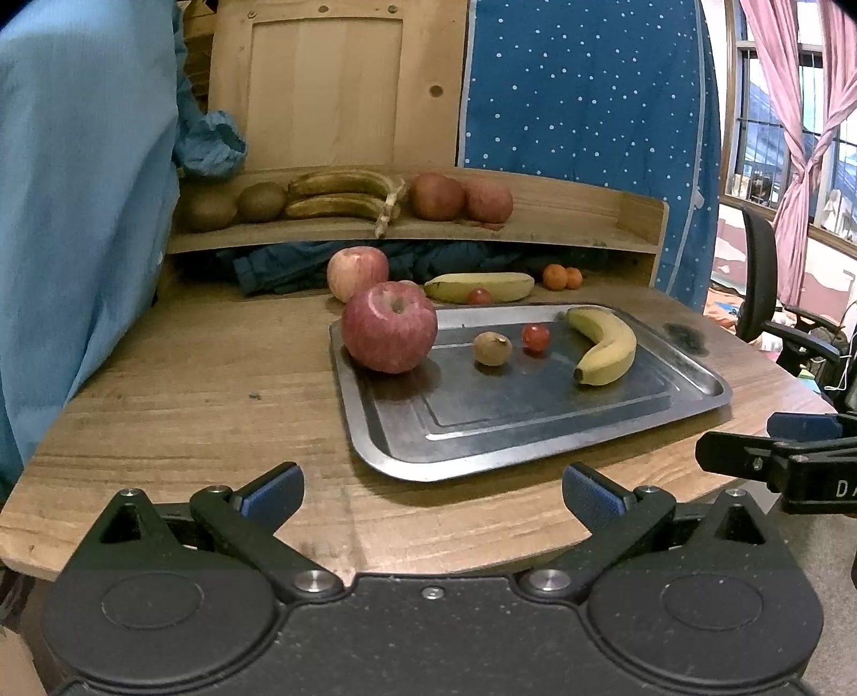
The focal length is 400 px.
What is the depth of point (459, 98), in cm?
45.7
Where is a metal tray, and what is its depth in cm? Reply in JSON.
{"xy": [448, 419], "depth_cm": 24.0}
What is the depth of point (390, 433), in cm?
22.4
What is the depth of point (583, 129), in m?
0.51
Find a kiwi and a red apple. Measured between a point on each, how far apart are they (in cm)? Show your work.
Kiwi: pixel (260, 201), depth ≈ 41.5 cm
Red apple: pixel (388, 322), depth ≈ 25.3 cm
Difference across the image ≈ 24.4 cm
Depth difference = 41.5 - 25.3 = 16.2 cm
Total distance = √(difference across the image² + depth difference²) = √(24.4² + 16.2²) = 29.3 cm
